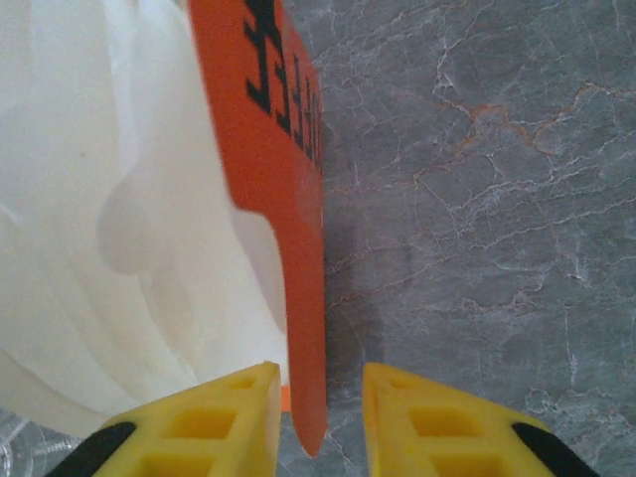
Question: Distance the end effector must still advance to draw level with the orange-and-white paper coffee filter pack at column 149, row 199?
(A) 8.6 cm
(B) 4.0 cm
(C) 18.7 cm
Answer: A

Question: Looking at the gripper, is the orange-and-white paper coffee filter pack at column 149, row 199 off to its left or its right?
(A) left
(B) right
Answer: A

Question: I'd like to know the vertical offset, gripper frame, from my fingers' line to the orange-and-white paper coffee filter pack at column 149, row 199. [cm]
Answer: Up by 1.4 cm.

